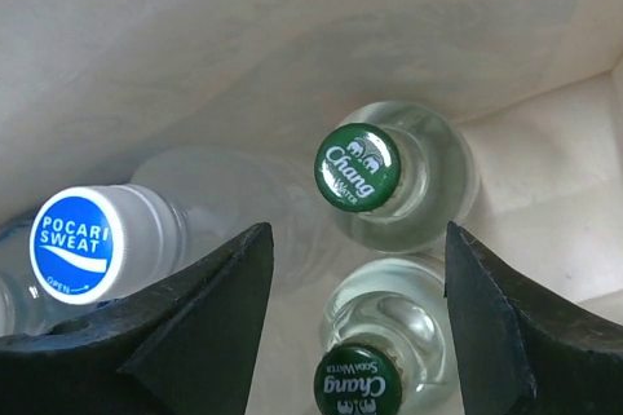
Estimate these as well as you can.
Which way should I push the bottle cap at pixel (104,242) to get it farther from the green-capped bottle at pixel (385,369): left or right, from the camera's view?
Left.
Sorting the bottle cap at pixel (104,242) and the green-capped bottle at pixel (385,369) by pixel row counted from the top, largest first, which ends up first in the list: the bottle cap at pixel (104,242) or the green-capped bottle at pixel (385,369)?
The green-capped bottle.
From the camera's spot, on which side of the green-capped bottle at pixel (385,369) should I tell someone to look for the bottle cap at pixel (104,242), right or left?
Left.
